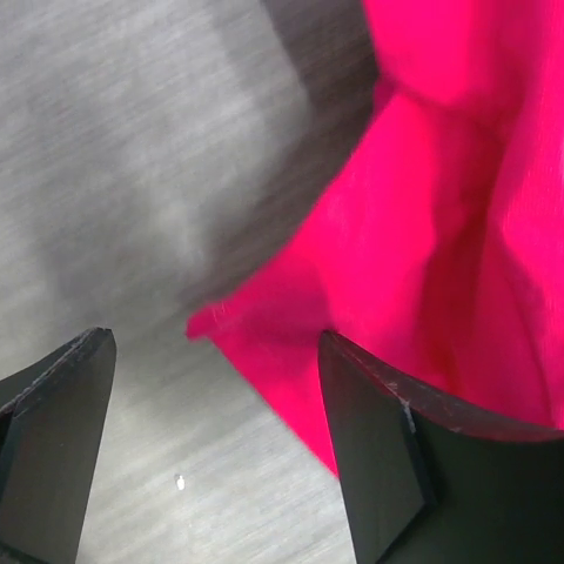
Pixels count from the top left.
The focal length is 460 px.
**Would the tool's pointing direction hit within 1 in of the pink-red cloth @ 448,252? True or false?**
false

**how far in front of the tool tip is the pink-red cloth @ 448,252, along the approach
Reply in plain English.**
Looks like 0.4 in.

